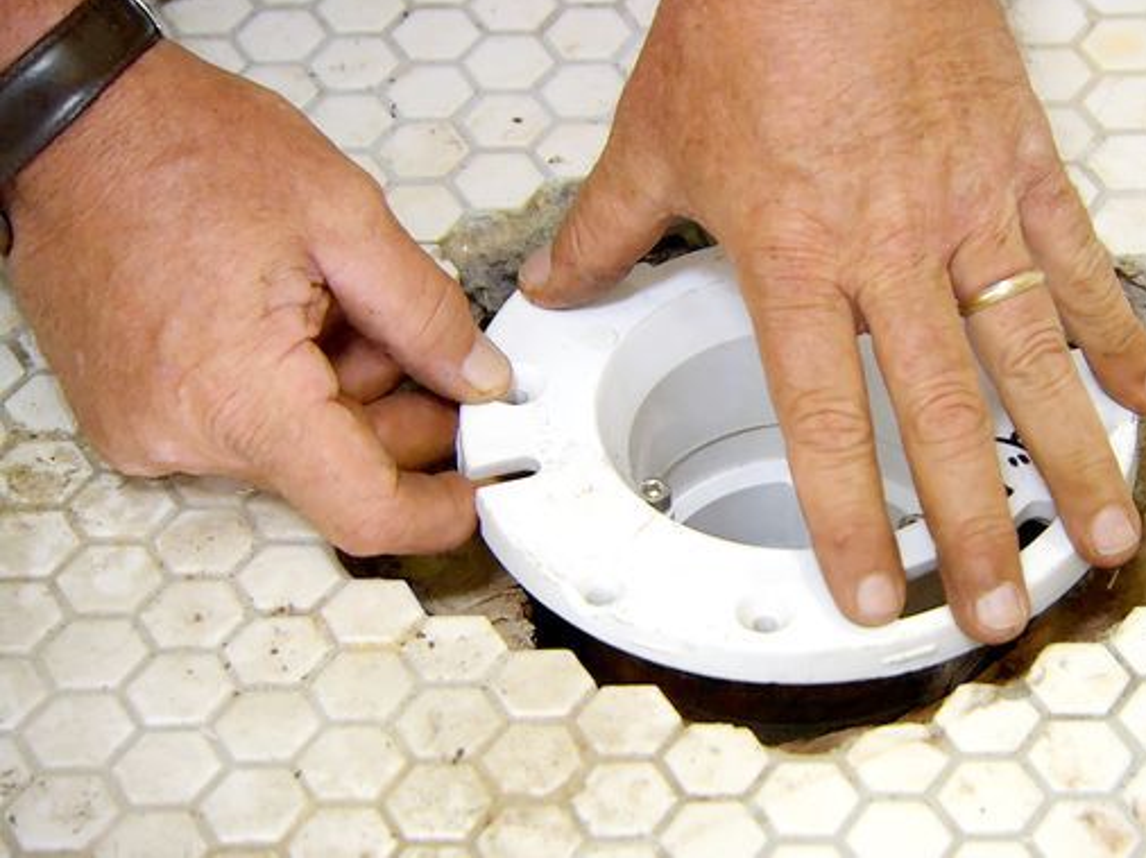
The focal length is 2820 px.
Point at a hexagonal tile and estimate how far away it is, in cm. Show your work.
Position in the image: (78, 730)
Endpoints: (23, 741), (132, 721)
Apparent span = √((132 - 23)² + (741 - 721)²) = 111 px
Physical span ≈ 2.7 cm
Depth = focal length × physical span / apparent span = 2820 × 2.7 / 111 = 68.6 cm
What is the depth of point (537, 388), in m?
0.737
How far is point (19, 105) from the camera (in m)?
0.711
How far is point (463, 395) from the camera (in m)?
0.727
